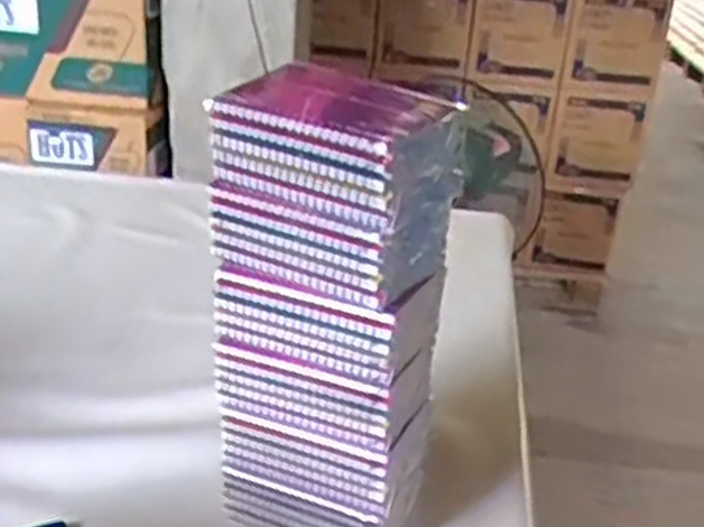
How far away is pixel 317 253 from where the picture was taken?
0.56 metres

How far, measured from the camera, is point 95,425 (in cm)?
79.9

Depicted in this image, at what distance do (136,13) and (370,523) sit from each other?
1.32 m

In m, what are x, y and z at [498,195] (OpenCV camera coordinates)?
(0.367, -0.171, 2.334)

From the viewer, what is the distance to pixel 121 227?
1.14 metres

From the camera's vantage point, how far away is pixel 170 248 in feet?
3.57

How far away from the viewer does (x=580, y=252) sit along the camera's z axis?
8.730ft

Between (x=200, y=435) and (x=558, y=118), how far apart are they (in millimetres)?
2022

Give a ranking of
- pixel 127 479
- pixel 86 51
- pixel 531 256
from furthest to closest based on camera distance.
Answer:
pixel 531 256
pixel 86 51
pixel 127 479

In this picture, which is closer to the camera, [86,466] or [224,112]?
[224,112]

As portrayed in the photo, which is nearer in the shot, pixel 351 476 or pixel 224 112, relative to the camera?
pixel 224 112

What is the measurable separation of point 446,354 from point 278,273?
422 mm

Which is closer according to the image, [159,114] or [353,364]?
[353,364]

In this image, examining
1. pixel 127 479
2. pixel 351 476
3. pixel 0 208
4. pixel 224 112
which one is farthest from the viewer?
pixel 0 208

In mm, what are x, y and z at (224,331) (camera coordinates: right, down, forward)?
(-86, 46, 623)

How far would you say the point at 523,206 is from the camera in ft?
8.01

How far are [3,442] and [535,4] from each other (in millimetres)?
2011

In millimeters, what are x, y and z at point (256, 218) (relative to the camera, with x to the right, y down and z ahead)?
(-60, -28, 574)

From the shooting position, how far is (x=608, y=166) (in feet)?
8.41

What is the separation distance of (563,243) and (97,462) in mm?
2056

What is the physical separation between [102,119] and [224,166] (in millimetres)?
1274

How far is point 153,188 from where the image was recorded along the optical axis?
1244mm

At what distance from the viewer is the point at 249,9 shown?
1.69 metres
